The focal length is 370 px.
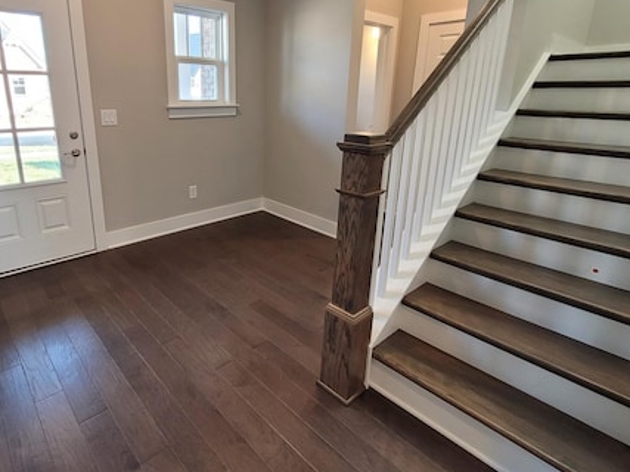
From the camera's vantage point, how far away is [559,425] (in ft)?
5.08

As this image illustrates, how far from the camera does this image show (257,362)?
76.3 inches

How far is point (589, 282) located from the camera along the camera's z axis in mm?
1776

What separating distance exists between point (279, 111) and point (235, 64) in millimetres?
641

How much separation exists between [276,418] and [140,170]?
7.59 feet

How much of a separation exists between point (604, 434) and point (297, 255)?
2.03 meters

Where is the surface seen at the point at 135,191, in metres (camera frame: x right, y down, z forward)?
(-1.58, -0.39, 3.01)

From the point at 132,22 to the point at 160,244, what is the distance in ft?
6.01

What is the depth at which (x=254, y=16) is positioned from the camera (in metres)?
3.39

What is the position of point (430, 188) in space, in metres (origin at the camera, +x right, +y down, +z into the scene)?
(0.53, -0.25, 1.88)

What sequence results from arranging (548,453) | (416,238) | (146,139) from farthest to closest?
(146,139), (416,238), (548,453)

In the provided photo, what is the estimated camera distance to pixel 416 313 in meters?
1.88

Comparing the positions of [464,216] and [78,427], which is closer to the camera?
[78,427]

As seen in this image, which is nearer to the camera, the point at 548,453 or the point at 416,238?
the point at 548,453

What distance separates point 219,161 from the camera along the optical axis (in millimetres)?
3590

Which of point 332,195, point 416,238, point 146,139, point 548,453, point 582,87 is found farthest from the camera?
point 332,195

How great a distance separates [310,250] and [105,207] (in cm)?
176

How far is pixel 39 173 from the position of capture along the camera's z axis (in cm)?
236

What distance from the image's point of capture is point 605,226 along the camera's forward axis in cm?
191

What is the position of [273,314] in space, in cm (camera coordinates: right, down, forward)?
(-28, 46, 233)

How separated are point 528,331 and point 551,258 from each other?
1.20ft

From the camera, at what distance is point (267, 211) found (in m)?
4.13

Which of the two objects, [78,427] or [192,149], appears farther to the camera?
[192,149]
